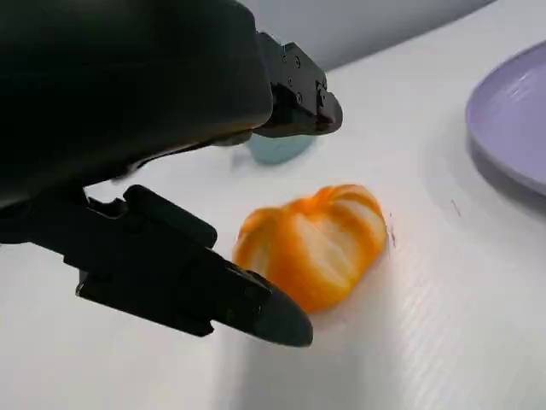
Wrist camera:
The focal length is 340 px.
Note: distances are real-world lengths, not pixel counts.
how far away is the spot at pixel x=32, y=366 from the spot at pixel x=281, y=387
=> 242 mm
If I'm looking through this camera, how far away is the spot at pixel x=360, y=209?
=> 211 mm
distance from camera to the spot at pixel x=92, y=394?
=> 244 mm
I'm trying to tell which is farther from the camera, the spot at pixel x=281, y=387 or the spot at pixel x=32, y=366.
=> the spot at pixel x=32, y=366
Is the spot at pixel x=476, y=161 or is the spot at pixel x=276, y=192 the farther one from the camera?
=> the spot at pixel x=276, y=192
